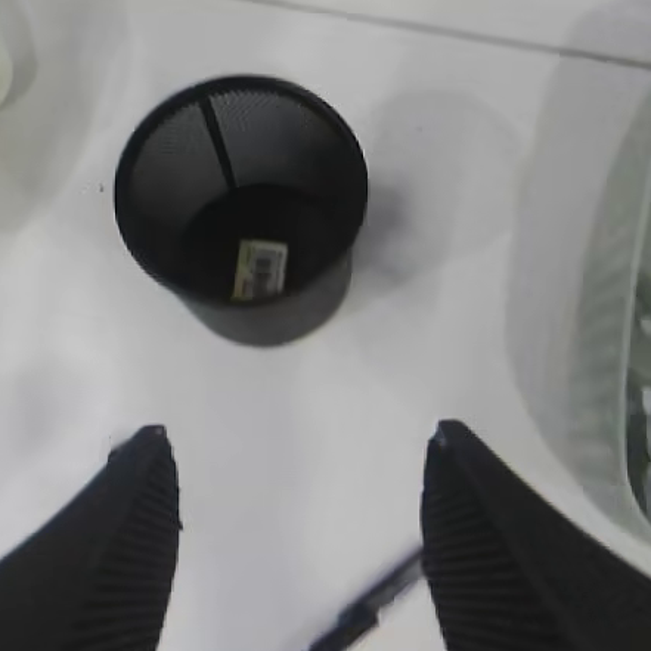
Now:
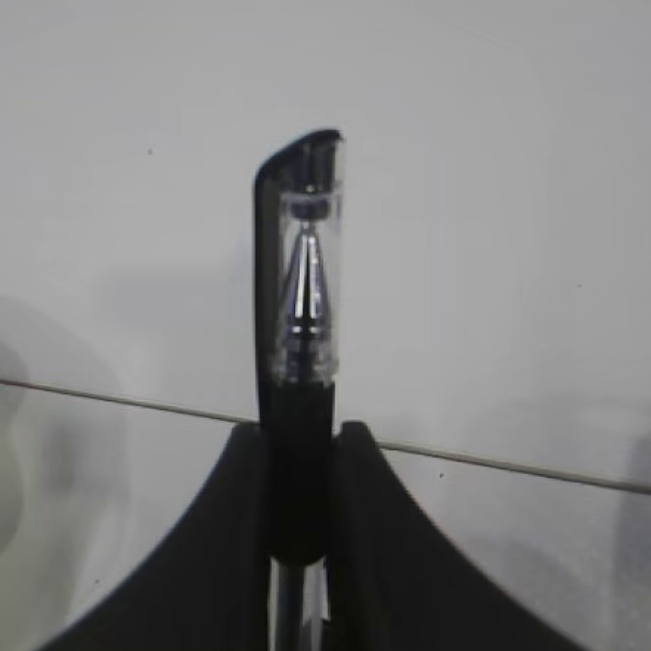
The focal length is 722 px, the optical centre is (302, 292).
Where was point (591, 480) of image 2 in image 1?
[536, 47]
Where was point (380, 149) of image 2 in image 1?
out of view
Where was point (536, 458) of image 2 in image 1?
[491, 28]
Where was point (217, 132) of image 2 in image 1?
out of view
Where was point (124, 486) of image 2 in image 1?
[126, 48]
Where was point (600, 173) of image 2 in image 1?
out of view
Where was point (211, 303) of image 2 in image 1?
out of view
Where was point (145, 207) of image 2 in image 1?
out of view
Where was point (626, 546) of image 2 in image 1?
[554, 98]
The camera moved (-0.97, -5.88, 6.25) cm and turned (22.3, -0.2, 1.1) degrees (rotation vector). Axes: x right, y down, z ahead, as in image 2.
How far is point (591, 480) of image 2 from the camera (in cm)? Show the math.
Same point in image 1: (536, 47)
Lens distortion: small
With the camera's turn undone = (536, 47) rotated by (-22.3, 0.2, -1.1) degrees = (525, 333)
Disparity in y = 333 - 480 = -147 px
Pixels from centre = 333 - 292 = 41 px
Depth = (focal length * move down - pixels from centre * move ahead) / disparity = (722 * (-5.88) - 41 * 6.25) / (-147) = (-4245.36 - 256.25) / (-147) = -4501.61 / (-147) = 30.6 cm
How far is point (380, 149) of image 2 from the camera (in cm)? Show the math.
Same point in image 1: out of view, so can't triangulate
Estimated depth: about 44.0 cm
